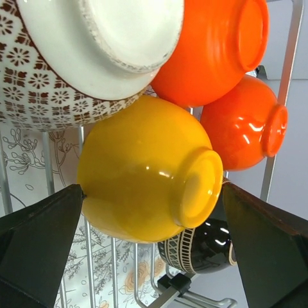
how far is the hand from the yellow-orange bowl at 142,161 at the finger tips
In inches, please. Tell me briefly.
Estimated at 0.8 inches.
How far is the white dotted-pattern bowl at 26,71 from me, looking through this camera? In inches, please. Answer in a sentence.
The white dotted-pattern bowl at 26,71 sits about 3.3 inches away.
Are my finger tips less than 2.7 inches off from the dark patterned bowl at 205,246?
No
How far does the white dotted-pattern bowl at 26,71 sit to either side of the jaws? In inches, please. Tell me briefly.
1.6 inches to the left.
